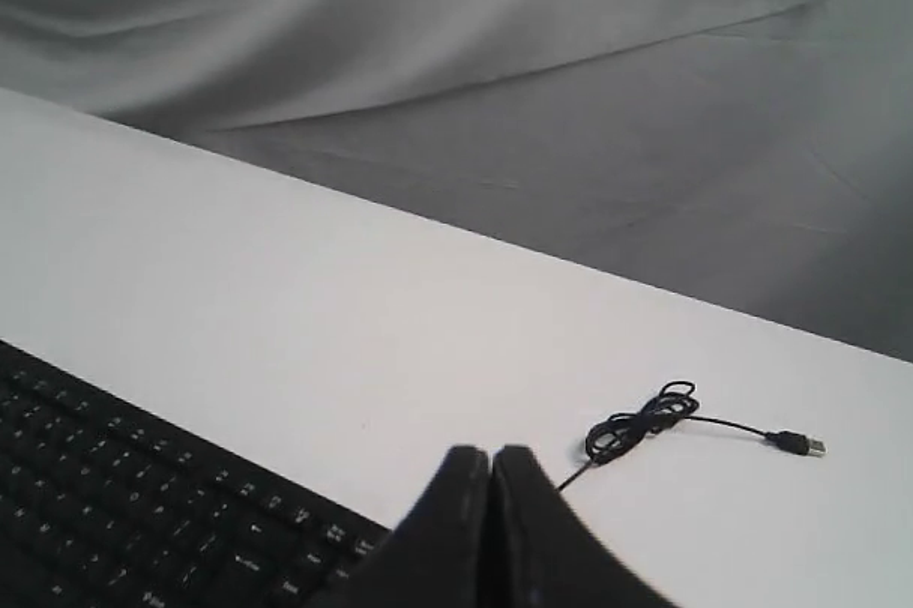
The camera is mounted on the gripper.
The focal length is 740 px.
[request] Is the keyboard at (155, 548) beyond where the jaws end up after a 50 centimetres advance along their pointing direction?
[reply] Nope
[request] In the wrist-mounted camera's frame, is an up or a down shift needed to point at the keyboard at (155, 548)?
[reply] down
[request] how much to nudge the hand left or right for the keyboard at (155, 548)
I need it in cm. A rough figure will do.
[reply] 17 left
